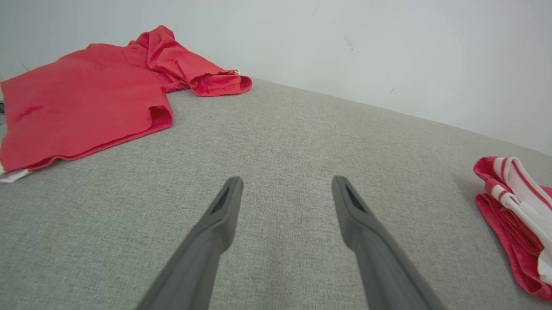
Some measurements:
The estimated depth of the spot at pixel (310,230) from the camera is 18.0 cm.
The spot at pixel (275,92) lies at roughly 38.7 cm from the camera.
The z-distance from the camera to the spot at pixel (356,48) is 57.5 cm.
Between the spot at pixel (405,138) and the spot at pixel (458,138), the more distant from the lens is the spot at pixel (458,138).
